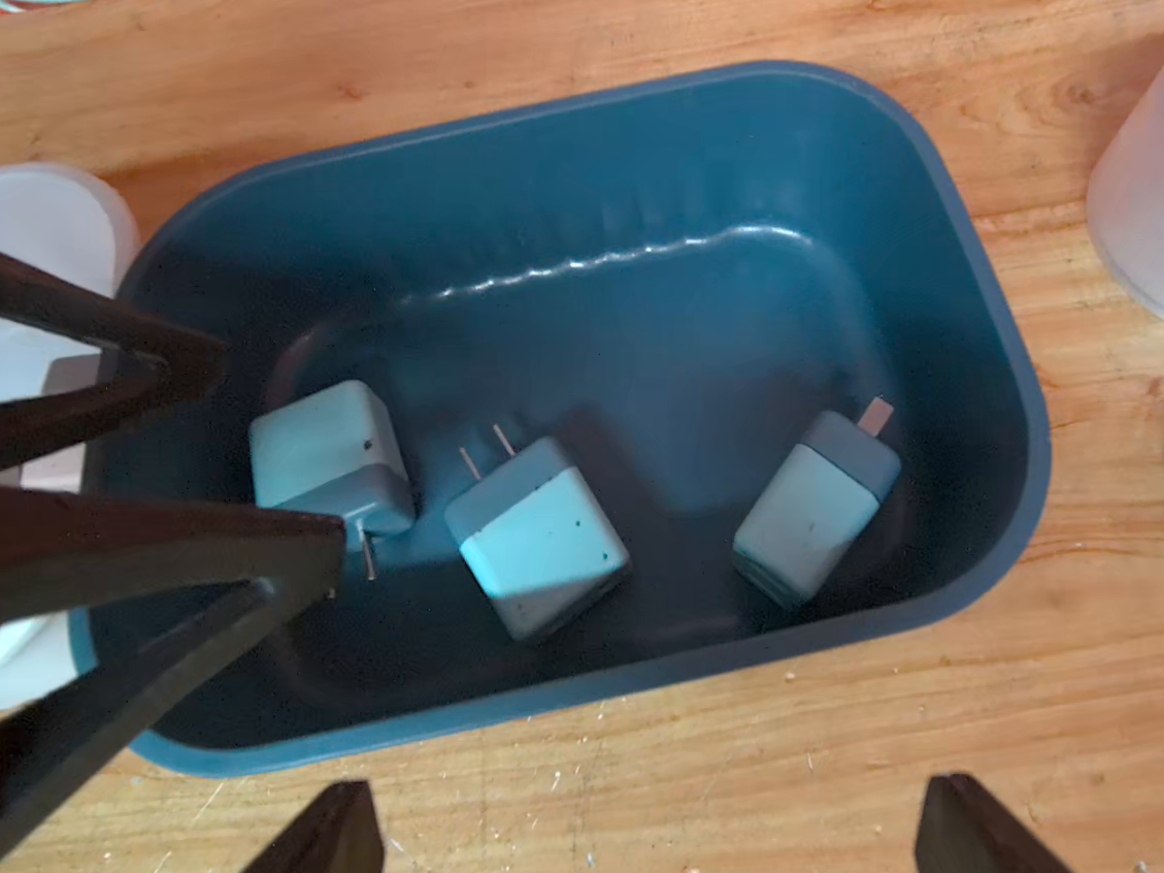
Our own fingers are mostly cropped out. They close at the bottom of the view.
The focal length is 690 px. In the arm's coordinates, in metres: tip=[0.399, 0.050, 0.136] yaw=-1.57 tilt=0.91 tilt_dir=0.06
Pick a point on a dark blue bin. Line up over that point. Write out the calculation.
Dark blue bin: pixel (671, 265)
Going straight down, the gripper lands at: (683, 792)
Gap right in the image ~ -0.002 m
Gap up in the image ~ 0.171 m
Image right, in the arm's axes = (cos(yaw), sin(yaw)) = (cos(-1.57), sin(-1.57)) = (0.001, -1.000)
Image up, in the arm's axes = (-sin(yaw), cos(yaw)) = (1.000, 0.001)
Move = gap right * image right + gap up * image up = -0.002 * (0.001, -1.000) + 0.171 * (1.000, 0.001) = (0.171, 0.002) m
New position = tip + move = (0.399, 0.050) + (0.171, 0.002) = (0.570, 0.052) m
Length of the move = sqrt(0.171**2 + 0.002**2) = 0.171 m
Lined up to begin with (within 0.02 m)? 0.171 >= 0.02, so no
